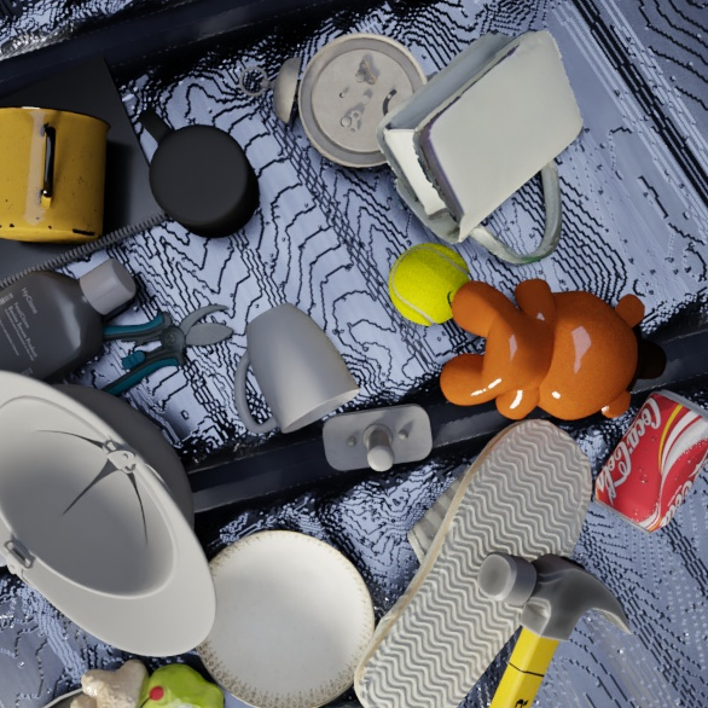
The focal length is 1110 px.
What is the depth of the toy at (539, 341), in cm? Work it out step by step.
Endpoints: (456, 323), (665, 358)
Real span ≈ 16.5 cm
Apparent span = √((665 - 456)² + (358 - 323)²) = 212 px
Distance = focal length · real span / apparent span = 1110 · 16.5 / 212 = 86.4 cm
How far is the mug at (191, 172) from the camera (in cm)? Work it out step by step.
Endpoints: (204, 125), (204, 237)
Real span ≈ 9.0 cm
Apparent span = 237 - 125 = 112 px
Distance = focal length · real span / apparent span = 1110 · 9.0 / 112 = 89.2 cm
